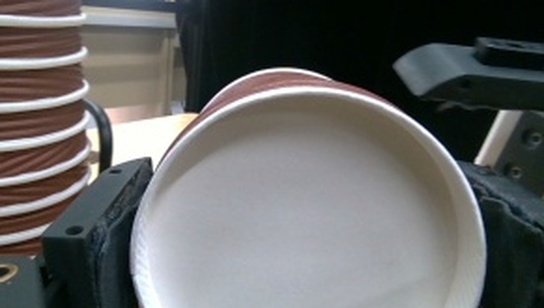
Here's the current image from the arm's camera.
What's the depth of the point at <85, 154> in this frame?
193 millimetres
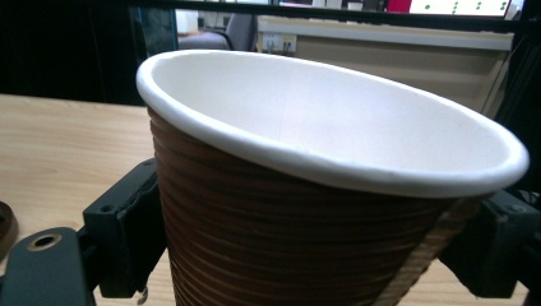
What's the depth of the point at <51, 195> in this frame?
229 millimetres
